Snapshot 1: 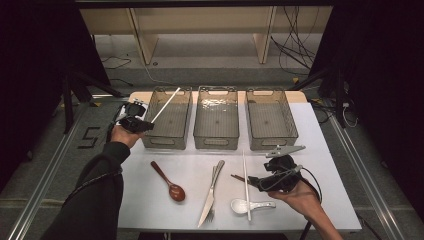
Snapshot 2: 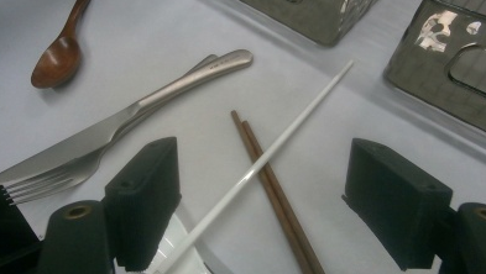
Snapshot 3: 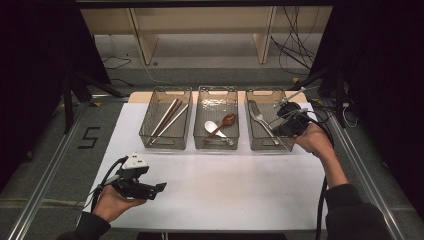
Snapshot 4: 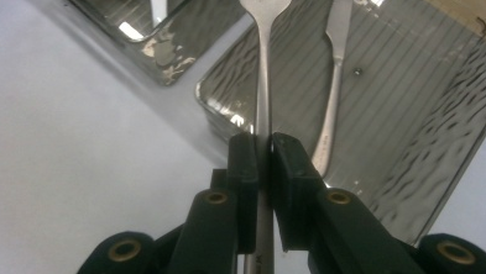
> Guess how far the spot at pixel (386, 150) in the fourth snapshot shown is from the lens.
I'd say 9.2 in.
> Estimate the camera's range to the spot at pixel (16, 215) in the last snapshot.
I'd estimate 8.3 in.
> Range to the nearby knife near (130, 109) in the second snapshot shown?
That's 8.4 in.
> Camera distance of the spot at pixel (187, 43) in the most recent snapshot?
Depth: 8.2 in.
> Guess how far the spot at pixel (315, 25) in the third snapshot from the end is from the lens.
Estimated at 8.7 in.
